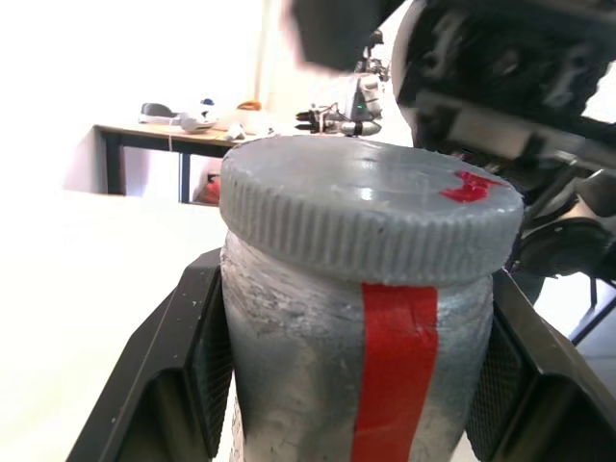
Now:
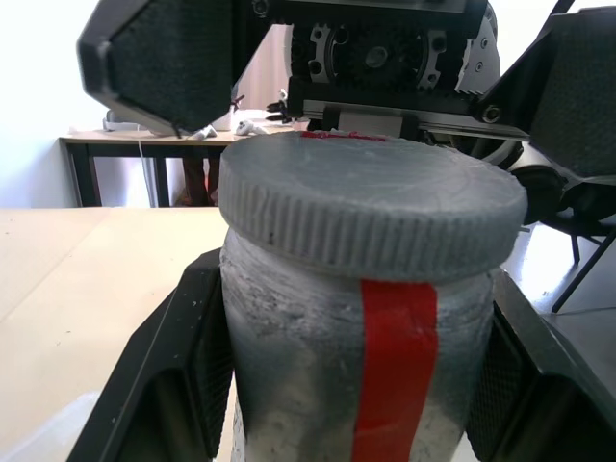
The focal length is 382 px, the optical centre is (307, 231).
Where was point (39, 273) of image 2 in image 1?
[67, 254]
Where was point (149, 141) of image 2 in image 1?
[179, 136]
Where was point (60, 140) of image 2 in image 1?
[95, 127]
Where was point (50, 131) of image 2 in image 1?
[87, 117]
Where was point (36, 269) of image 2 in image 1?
[64, 250]
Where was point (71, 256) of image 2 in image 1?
[99, 241]
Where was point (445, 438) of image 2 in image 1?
on the gripper
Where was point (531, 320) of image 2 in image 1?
on the gripper
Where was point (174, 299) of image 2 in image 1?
on the gripper
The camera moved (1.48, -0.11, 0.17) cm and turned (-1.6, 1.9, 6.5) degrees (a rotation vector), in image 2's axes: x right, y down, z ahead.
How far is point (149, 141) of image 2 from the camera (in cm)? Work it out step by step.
In image 1: (179, 136)
Lens distortion: small
With the camera's turn undone = (179, 136) rotated by (1.6, -1.9, -6.5) degrees = (153, 140)
Shift in x = 153 - 149 = 4 px, too small to triangulate
Depth by eye ≈ 115.0 cm
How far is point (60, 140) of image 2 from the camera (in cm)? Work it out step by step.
In image 1: (95, 127)
Lens distortion: small
With the camera's turn undone = (95, 127) rotated by (1.6, -1.9, -6.5) degrees = (65, 139)
Shift in x = 65 - 60 = 5 px, too small to triangulate
Depth by eye ≈ 100.4 cm
